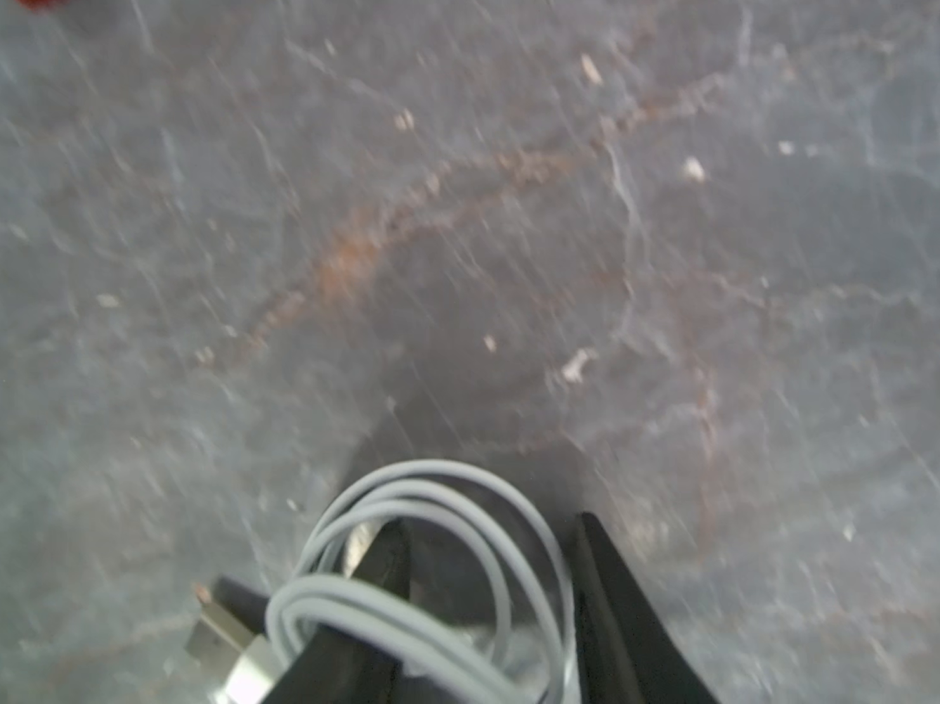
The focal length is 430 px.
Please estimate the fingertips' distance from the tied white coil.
3.1 cm in a straight line.

